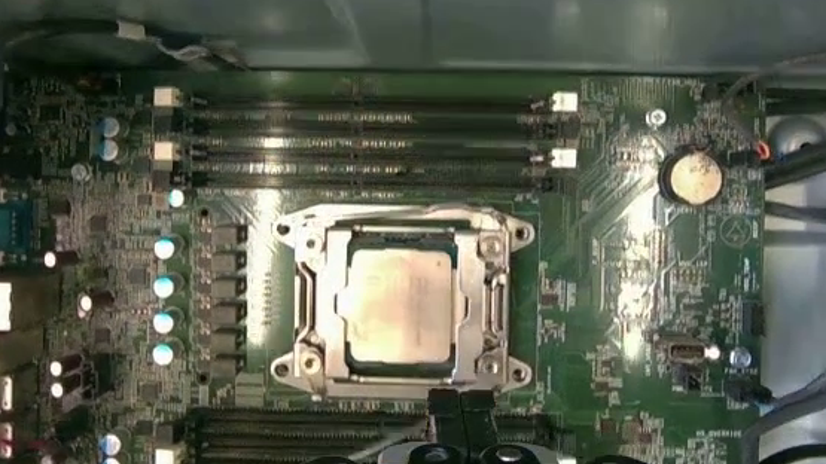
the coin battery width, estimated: 25 mm
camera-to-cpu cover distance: 232 mm
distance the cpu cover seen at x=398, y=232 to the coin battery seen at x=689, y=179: 115 mm
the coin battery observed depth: 227 mm
